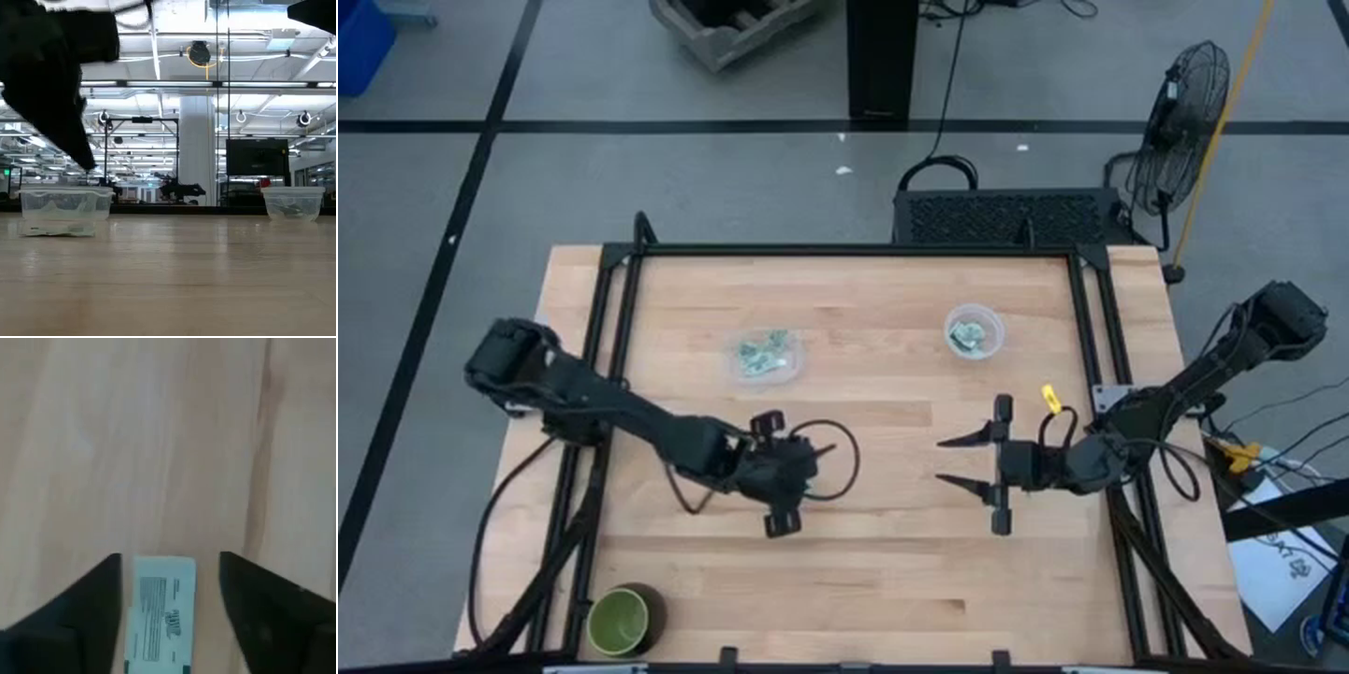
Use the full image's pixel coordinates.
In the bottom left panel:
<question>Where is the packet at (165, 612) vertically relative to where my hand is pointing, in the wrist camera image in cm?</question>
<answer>down: 5.3</answer>
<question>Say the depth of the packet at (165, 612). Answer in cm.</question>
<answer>16.4</answer>
